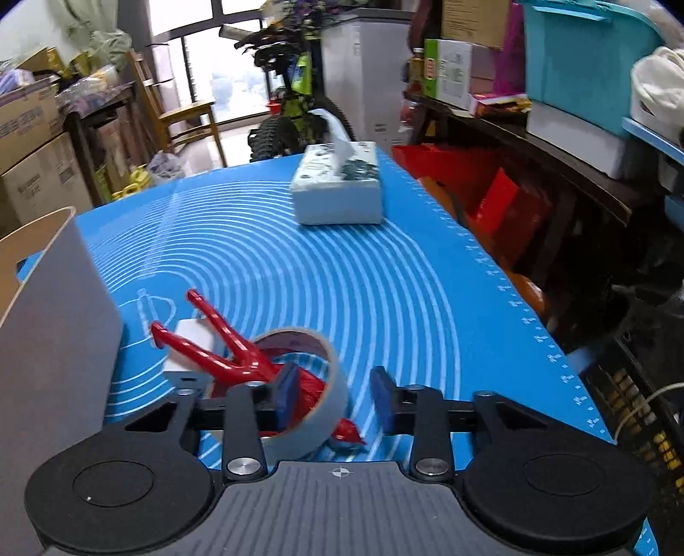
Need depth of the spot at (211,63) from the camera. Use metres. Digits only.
2.151

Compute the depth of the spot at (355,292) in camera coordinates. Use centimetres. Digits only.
26.1

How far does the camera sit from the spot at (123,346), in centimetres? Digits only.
22.9

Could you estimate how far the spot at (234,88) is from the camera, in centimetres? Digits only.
240.1

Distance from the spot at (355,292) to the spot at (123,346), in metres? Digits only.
0.208

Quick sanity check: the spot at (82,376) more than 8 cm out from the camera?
yes

